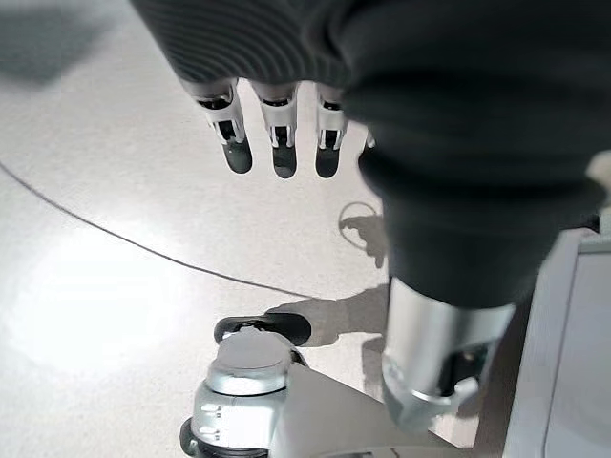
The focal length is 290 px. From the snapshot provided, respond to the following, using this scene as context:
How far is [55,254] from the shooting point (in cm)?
54.3

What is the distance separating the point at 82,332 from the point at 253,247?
1.123 feet

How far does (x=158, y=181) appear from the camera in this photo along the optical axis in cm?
60.5

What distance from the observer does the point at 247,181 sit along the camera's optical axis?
2.160ft

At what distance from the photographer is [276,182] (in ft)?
2.216

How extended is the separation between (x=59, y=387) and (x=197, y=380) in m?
0.224

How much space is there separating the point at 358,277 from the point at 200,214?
14.87 inches

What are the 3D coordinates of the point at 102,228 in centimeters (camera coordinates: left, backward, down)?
(37.9, -56.8, -4.4)

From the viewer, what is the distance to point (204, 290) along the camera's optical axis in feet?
1.947

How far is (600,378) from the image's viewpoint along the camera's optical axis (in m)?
0.487

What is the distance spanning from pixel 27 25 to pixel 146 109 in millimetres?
282

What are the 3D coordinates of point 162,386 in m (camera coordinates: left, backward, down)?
(0.254, -0.545, 0.248)

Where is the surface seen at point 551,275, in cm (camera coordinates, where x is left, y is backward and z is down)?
(-54.5, -64.9, 5.1)

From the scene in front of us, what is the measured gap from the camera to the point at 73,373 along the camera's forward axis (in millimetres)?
519

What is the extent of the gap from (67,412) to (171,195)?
1.398ft

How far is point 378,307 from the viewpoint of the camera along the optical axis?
2.247 feet

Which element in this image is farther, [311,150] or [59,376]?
[311,150]

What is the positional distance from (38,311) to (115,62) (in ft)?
1.707

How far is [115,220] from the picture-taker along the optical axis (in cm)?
57.4
